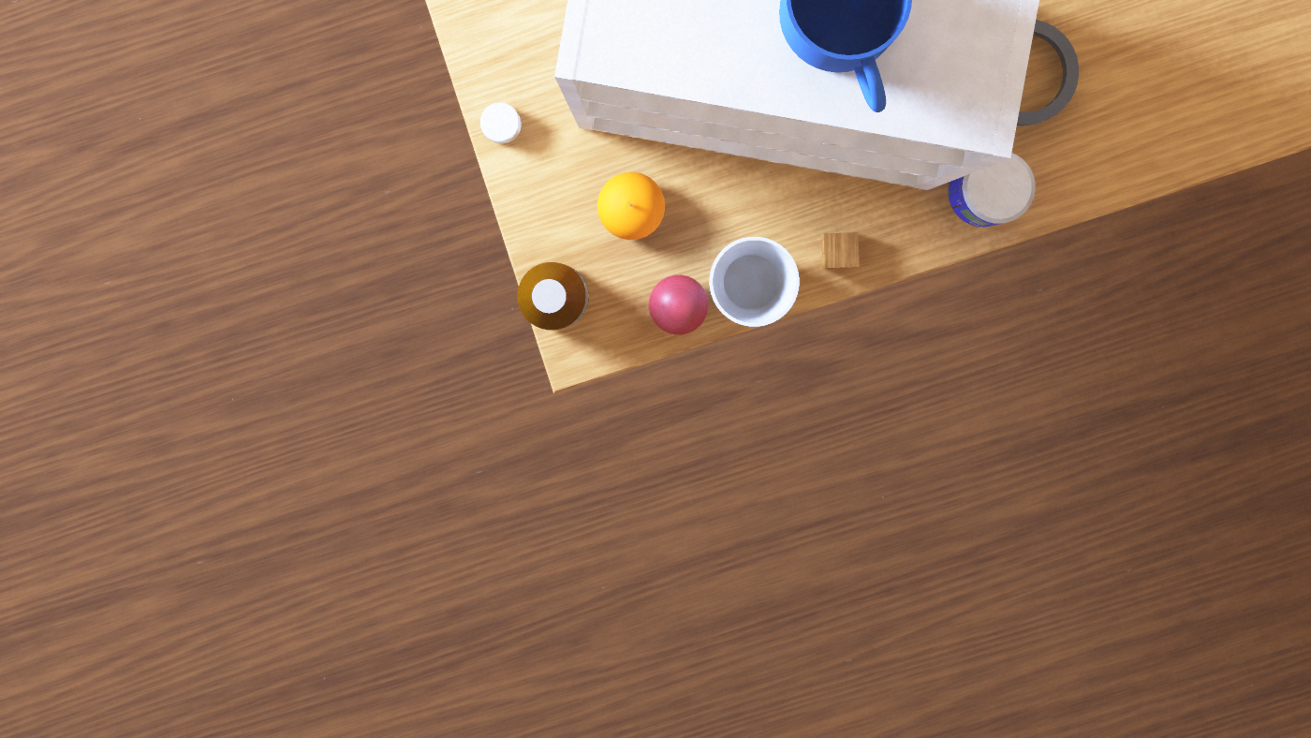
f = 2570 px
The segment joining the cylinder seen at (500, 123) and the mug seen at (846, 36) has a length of 2.0 feet.
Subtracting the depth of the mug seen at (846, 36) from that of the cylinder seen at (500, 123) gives 1.8 feet.
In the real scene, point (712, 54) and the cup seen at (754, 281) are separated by 2.0 feet, point to point.
